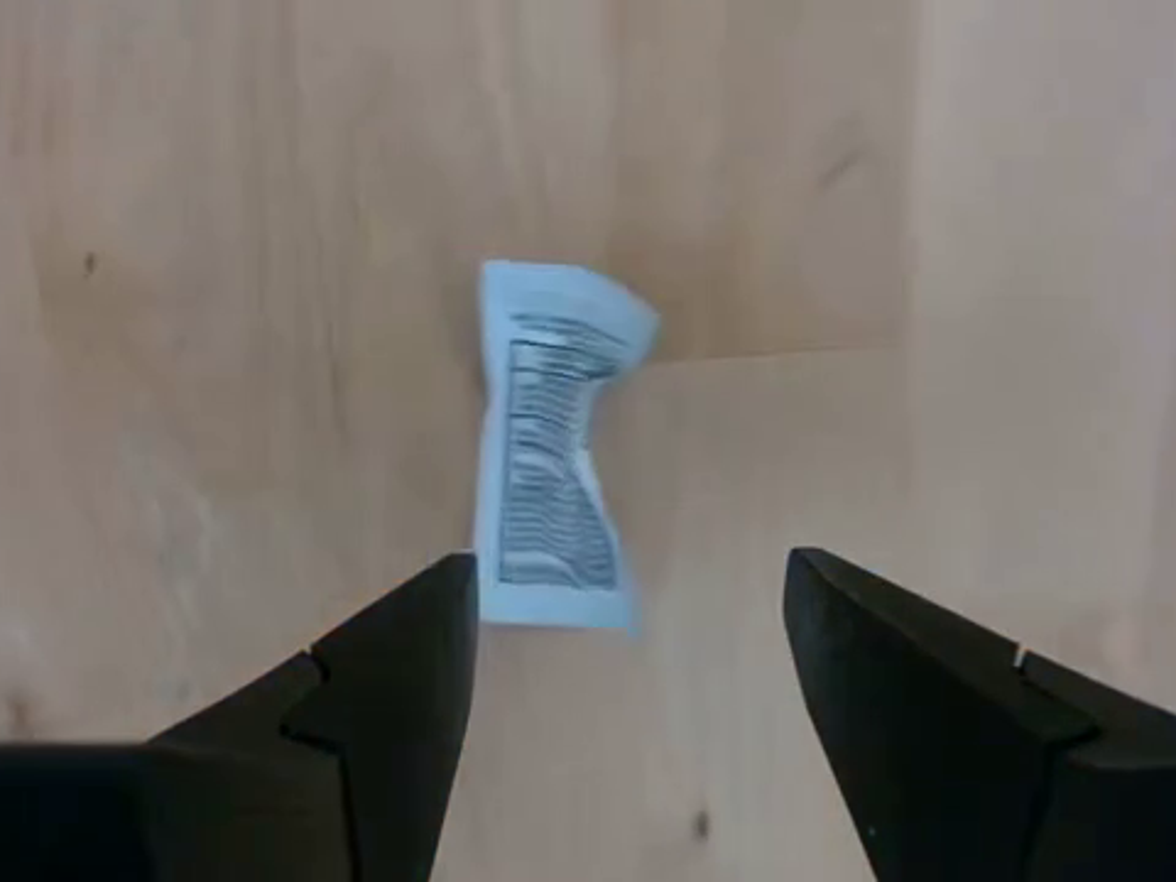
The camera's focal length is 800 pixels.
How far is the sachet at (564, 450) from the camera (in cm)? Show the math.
Actual size ≈ 6.3 cm
Endpoints: (560, 625), (570, 265)
Size in pixels = √((570 - 560)² + (625 - 265)²) = 360 px
Depth = focal length · actual size / size in pixels = 800 · 6.3 / 360 = 14.0 cm
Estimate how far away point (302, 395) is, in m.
0.133
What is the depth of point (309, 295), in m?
0.129
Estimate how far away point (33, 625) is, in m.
0.143
